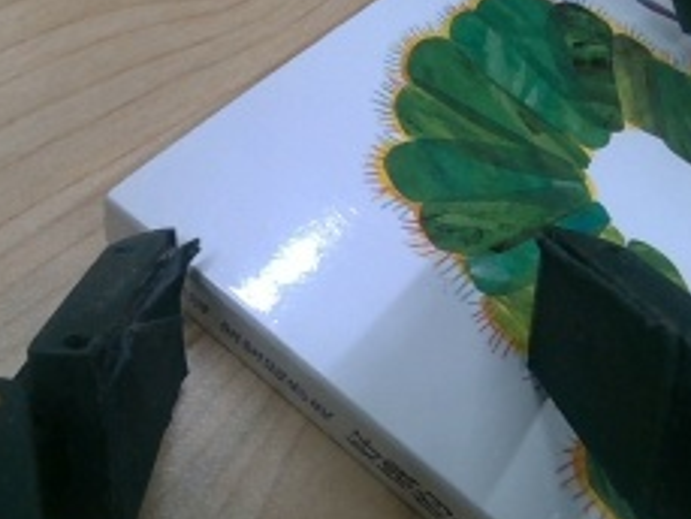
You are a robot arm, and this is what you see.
- Distance (the surface at (7, 348), the cover @ (315, 182)): 6 cm.
- Euclidean distance the surface at (282, 164) to the surface at (261, 414): 4 cm.
- camera range to the surface at (70, 209): 12 cm.
- the surface at (550, 16) camera distance: 17 cm.
